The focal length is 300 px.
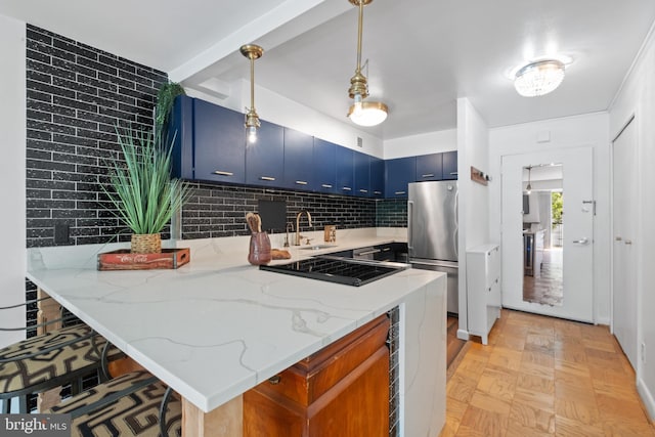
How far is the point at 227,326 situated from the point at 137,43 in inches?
82.2

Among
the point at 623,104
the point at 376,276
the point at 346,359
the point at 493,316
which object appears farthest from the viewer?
the point at 493,316

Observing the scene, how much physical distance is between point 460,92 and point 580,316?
2.86 metres

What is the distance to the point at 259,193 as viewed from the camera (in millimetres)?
2969

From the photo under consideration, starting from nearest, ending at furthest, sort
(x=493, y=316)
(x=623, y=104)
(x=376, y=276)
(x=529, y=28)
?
(x=376, y=276) → (x=529, y=28) → (x=623, y=104) → (x=493, y=316)

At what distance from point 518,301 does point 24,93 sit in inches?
194

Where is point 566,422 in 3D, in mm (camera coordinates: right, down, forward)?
(1415, 1206, 1776)

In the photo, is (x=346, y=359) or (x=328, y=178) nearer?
(x=346, y=359)

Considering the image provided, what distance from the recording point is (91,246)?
6.44ft

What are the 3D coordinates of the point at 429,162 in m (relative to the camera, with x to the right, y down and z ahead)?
(1.36, -0.75, 4.02)

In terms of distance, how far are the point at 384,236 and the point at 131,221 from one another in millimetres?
3490

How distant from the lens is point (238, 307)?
1.01 meters

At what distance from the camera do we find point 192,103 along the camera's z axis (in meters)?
2.17

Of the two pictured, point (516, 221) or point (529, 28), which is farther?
point (516, 221)

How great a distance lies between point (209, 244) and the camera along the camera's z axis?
250cm

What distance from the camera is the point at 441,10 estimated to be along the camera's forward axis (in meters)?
1.69

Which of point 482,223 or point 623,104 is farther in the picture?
point 482,223

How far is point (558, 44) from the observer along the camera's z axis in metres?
2.02

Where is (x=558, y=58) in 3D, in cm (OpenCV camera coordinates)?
(170, -118, 221)

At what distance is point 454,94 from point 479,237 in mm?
1625

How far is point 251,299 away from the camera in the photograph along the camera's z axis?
1.12m

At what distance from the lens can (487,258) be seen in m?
2.92

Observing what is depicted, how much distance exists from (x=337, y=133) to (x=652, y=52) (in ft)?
8.60
